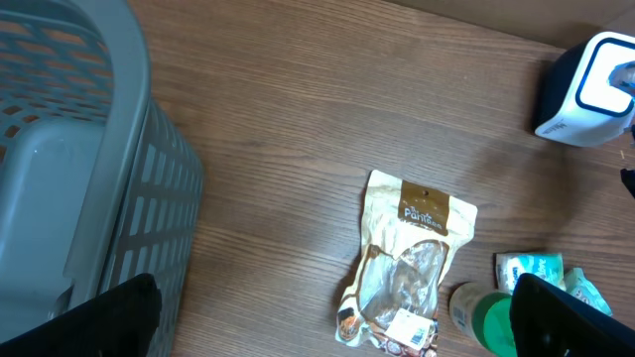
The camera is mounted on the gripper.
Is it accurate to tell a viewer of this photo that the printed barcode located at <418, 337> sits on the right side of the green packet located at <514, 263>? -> No.
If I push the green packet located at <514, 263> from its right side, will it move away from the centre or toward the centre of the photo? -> Toward the centre.
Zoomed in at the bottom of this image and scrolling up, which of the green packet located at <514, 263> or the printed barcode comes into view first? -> The printed barcode.
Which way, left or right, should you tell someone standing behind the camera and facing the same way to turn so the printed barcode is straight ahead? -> Right.
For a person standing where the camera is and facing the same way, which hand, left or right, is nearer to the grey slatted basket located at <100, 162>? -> Left.
